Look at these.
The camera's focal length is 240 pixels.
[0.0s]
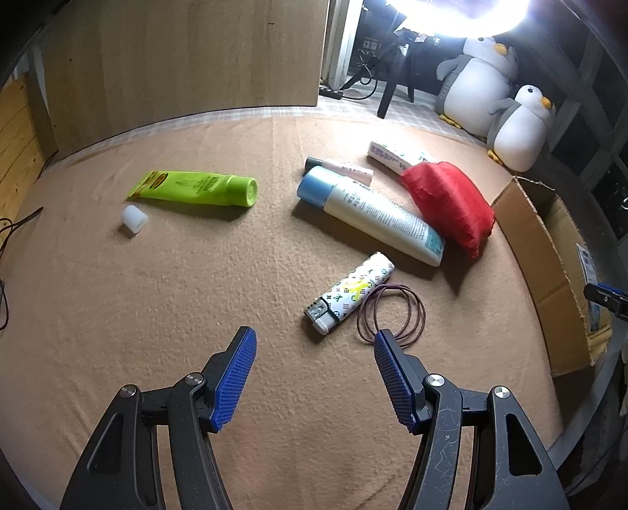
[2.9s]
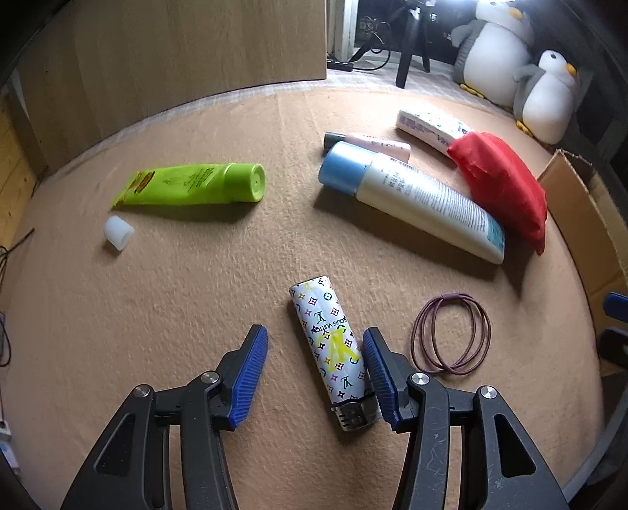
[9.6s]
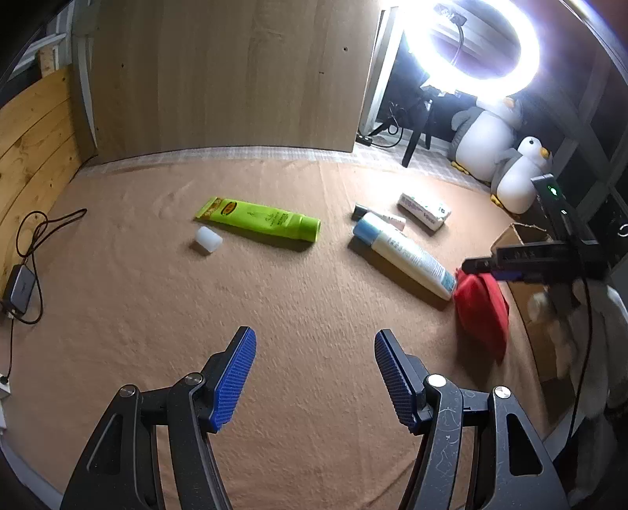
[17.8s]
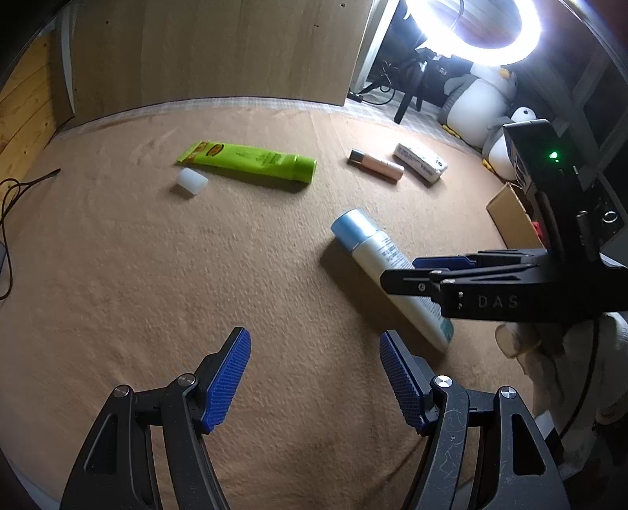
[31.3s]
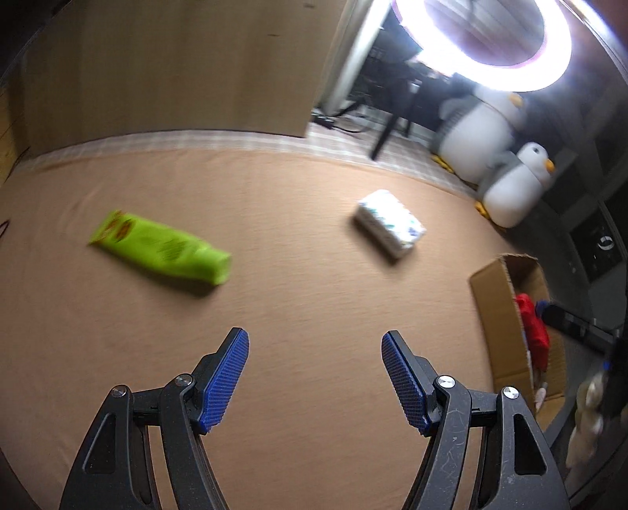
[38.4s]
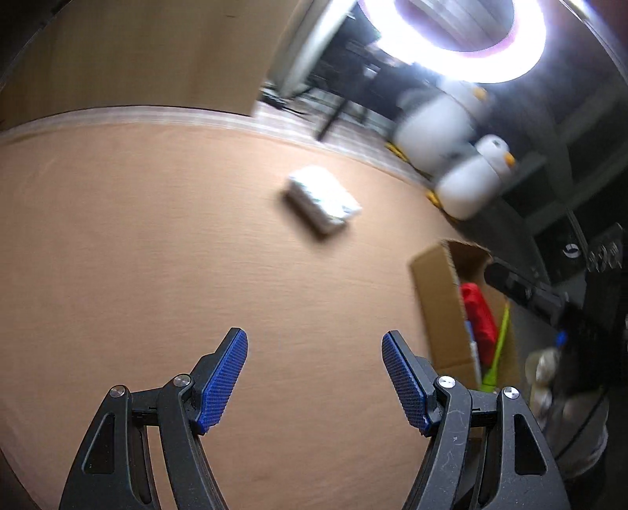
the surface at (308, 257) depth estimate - 0.242m
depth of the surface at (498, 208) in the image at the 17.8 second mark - 0.304m
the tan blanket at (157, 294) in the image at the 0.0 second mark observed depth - 0.164m
